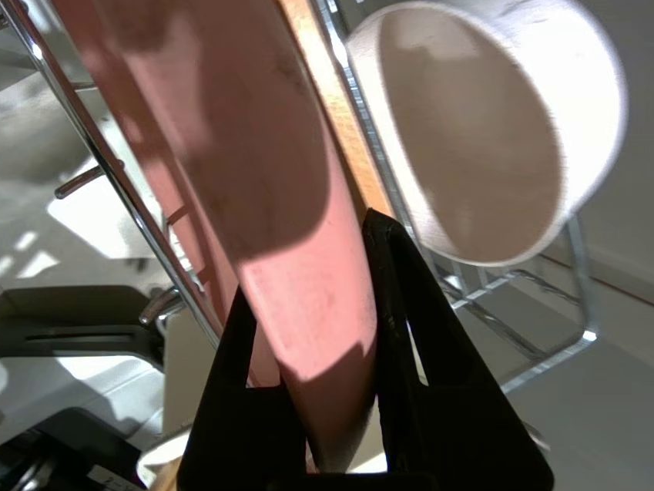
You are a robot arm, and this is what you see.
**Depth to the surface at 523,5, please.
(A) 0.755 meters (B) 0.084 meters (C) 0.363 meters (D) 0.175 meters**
(D)

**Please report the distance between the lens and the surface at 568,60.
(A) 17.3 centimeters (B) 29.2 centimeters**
(A)

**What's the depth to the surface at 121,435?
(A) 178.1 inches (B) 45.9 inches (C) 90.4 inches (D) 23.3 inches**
(D)

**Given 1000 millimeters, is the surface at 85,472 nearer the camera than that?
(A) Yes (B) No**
(A)

